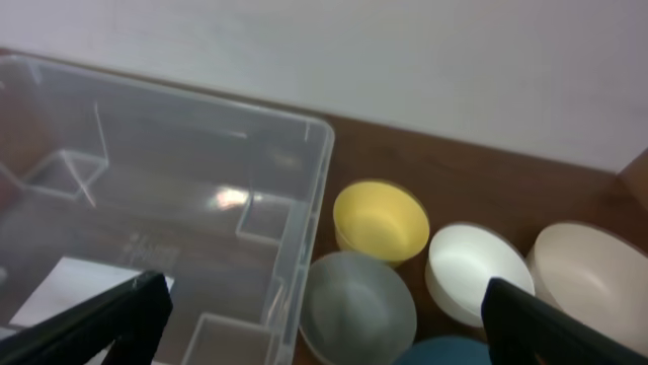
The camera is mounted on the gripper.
- Output the position of the yellow cup minus the position of the fingertips, along camera axes x right, y down, z forward, in centimeters.
= (8.0, 0.8, 35.5)
